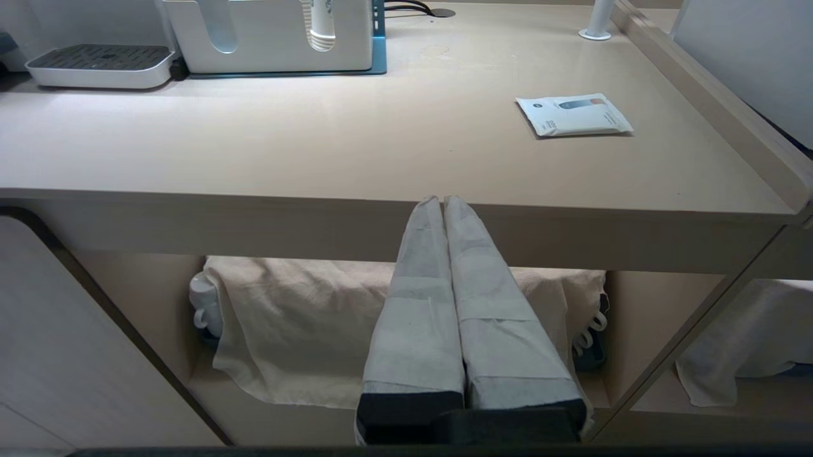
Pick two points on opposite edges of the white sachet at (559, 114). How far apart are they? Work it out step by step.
Physical span ≈ 12.0 cm
Edges: (527, 116), (620, 112)
Span in the image = √((620 − 527)² + (116 − 112)²) = 93 px
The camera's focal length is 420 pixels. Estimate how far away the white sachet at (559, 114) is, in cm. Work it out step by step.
Depth = focal length × physical span ÷ span in the image = 420 × 12.0 ÷ 93 = 54.2 cm
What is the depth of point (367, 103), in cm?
56.2
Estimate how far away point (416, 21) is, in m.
0.812
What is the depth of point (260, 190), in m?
0.426
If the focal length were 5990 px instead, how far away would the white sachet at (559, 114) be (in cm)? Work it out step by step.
Depth = focal length × physical span ÷ span in the image = 5990 × 12.0 ÷ 93 = 772.9 cm
